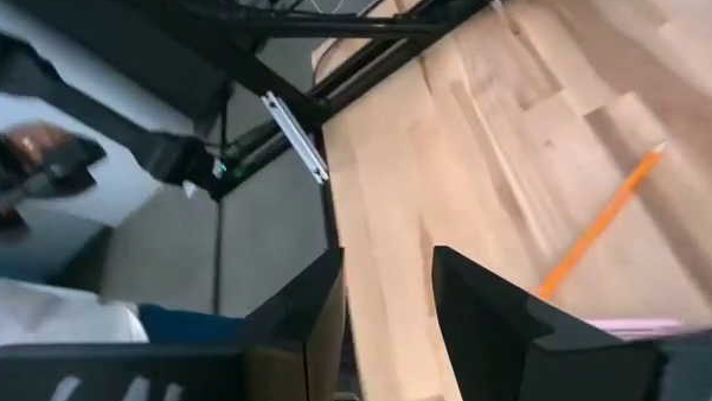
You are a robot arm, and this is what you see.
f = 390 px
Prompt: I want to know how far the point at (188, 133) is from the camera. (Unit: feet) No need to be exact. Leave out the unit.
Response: 10

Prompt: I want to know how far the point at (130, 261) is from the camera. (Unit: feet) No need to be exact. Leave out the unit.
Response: 10

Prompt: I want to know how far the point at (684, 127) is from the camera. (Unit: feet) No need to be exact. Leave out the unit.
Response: 1

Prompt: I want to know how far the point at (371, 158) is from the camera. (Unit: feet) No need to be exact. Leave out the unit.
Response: 2

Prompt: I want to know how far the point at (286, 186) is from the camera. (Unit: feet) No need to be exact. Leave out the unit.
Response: 7

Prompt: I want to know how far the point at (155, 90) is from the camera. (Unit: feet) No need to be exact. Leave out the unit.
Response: 9

